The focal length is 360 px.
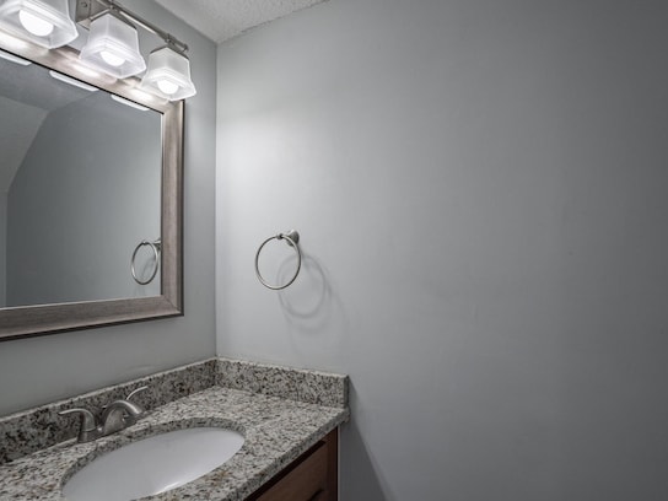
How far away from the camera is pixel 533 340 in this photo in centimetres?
101

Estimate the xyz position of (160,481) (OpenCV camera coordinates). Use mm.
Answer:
(-523, 701, 1119)

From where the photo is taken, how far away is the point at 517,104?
1.04 meters

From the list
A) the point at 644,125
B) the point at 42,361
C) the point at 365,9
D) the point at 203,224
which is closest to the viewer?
the point at 644,125

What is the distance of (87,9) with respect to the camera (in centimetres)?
111

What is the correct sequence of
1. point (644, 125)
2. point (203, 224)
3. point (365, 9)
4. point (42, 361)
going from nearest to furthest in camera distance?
point (644, 125)
point (42, 361)
point (365, 9)
point (203, 224)

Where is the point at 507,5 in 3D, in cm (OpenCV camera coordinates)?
(52, -74, 106)

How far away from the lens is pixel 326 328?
1338 mm

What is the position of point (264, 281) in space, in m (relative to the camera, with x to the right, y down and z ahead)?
(-0.27, 0.12, 1.44)

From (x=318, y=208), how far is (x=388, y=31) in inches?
25.9

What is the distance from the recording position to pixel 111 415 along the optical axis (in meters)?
1.12

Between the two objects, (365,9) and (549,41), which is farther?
(365,9)

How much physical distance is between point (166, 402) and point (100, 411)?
237mm

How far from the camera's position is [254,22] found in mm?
1497

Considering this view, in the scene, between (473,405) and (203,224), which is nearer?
(473,405)

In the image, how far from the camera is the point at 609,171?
927 millimetres

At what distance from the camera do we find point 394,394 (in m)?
1.20

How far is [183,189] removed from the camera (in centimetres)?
148

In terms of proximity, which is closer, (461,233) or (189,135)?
(461,233)

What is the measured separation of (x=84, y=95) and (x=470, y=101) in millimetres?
1223

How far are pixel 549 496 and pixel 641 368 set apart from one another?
43 cm

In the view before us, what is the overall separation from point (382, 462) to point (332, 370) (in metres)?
0.34

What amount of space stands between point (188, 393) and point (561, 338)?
1319 mm
